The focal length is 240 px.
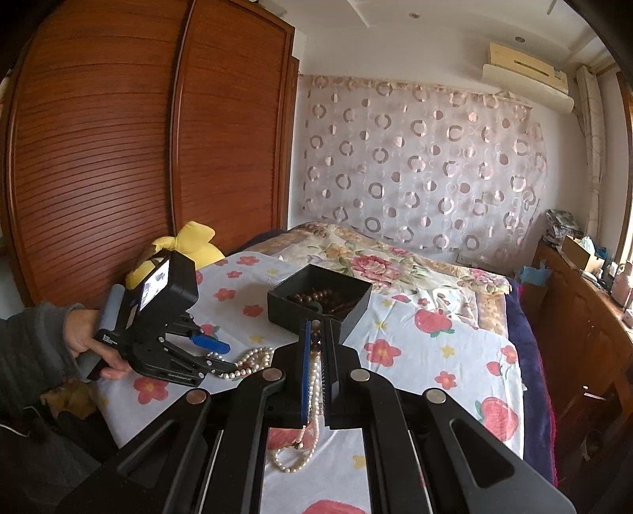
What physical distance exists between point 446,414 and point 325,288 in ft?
1.30

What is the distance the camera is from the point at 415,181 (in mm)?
1866

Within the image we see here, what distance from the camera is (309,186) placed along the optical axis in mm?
2349

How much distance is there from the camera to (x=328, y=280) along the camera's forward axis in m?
0.44

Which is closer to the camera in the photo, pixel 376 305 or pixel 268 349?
pixel 268 349

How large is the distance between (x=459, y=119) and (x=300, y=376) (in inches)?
86.82

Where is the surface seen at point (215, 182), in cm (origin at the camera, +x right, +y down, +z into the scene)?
(-46.6, -39.4, 101.8)

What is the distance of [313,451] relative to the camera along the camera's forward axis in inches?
7.82

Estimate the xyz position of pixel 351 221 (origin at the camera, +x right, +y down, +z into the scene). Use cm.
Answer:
(34.7, -43.0, 227.9)

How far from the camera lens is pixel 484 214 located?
165.2 cm

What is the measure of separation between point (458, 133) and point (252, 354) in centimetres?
212.0

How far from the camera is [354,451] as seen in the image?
199 millimetres

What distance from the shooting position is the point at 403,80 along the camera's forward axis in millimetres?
1551

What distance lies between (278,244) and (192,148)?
657 millimetres

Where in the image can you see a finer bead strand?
(314, 379)

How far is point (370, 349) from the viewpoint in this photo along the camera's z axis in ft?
1.13

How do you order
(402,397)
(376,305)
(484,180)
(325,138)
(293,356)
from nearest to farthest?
(402,397) < (293,356) < (376,305) < (484,180) < (325,138)

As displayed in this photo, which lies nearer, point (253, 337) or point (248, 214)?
point (253, 337)
